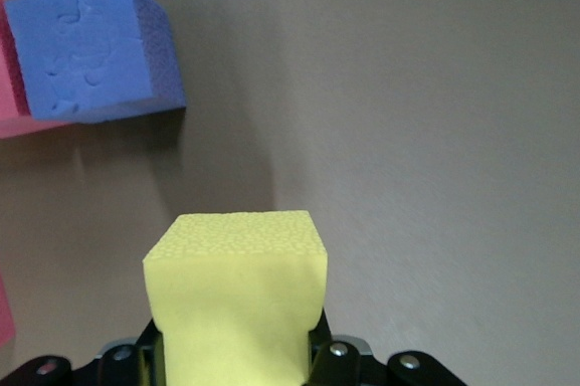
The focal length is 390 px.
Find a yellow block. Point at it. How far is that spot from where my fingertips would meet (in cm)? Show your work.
Where the fingertips would meet: pixel (241, 313), depth: about 16.4 cm
Yellow block: pixel (235, 280), depth: about 12.1 cm
Forward = object depth - fingertip depth = 12.1 - 16.4 = -4.3 cm
Right of the fingertips: about 0.1 cm
Down from the fingertips: about -2.6 cm
Total distance = sqrt(forward^2 + right^2 + down^2) = sqrt((-4.3)^2 + 0.1^2 + (-2.6)^2) = 5.0 cm
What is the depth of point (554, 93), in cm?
22.8
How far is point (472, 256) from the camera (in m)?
0.239
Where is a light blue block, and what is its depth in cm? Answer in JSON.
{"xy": [97, 54], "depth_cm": 18.4}
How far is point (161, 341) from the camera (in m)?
0.127
